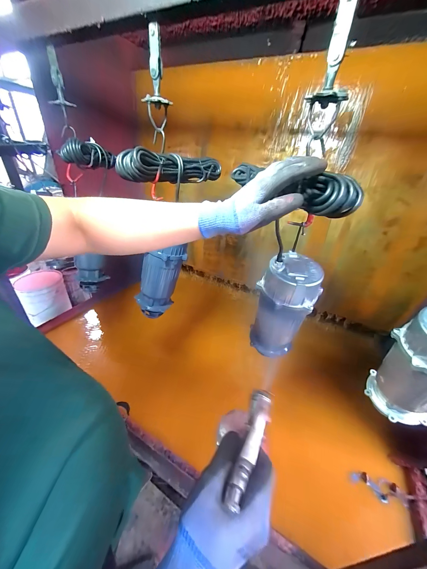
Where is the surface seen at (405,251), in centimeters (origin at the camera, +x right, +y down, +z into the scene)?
(91.2, -15.7, 102.4)

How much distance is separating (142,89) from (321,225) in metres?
1.36

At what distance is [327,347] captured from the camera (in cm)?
125.7

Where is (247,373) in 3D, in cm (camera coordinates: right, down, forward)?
(19.1, 50.7, 122.3)

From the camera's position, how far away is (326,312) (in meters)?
1.43

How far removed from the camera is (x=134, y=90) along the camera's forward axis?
132.9cm

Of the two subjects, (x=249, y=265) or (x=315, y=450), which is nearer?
(x=315, y=450)

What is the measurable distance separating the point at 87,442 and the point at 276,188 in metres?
0.43

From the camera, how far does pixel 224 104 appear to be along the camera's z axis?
1.13 m

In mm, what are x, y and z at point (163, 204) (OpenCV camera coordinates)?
(-89, -142, 381)

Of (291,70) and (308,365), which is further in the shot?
(308,365)

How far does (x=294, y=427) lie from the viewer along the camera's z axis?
102.3 centimetres

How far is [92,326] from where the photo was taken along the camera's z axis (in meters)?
1.47

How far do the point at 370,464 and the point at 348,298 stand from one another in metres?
0.78

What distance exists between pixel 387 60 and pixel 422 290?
3.254 feet

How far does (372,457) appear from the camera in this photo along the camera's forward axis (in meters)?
0.89

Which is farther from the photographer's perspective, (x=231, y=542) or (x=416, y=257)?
(x=416, y=257)

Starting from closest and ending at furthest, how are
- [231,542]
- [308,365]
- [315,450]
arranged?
[231,542] → [315,450] → [308,365]

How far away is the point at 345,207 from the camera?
32.8 cm

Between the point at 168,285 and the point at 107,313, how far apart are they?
986 mm

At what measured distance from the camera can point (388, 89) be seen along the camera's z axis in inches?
36.78

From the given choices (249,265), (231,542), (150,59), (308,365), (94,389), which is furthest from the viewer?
(249,265)

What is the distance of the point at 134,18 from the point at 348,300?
1436mm
